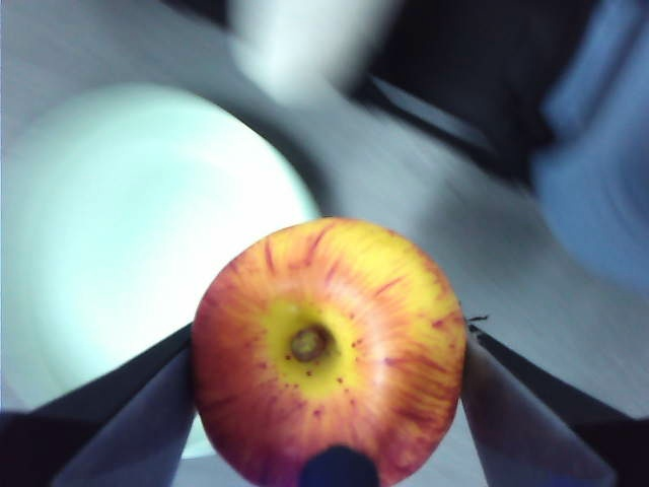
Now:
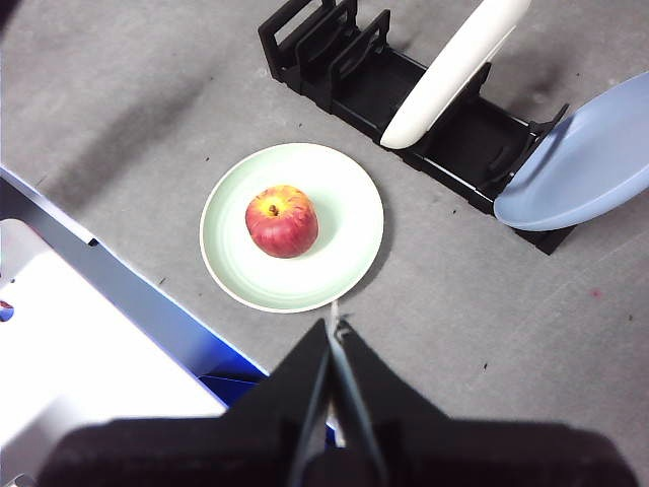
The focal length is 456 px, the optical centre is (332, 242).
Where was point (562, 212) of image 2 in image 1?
out of view
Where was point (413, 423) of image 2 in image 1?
on the gripper
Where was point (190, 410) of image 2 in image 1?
out of view
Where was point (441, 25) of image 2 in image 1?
out of view
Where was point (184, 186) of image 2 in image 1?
out of view
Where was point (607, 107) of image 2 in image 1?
out of view
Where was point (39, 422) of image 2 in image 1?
out of view
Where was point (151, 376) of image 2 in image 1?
out of view
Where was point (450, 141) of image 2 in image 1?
[438, 41]
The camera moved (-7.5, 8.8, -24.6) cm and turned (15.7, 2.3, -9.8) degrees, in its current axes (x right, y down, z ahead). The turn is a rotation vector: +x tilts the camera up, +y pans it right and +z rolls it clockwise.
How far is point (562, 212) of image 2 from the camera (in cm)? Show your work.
Match in image 1: out of view, so can't triangulate
Depth by eye ≈ 36.8 cm
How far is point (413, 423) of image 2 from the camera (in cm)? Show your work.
Match in image 1: it moves with the camera, so can't triangulate
Depth by eye ≈ 5.9 cm
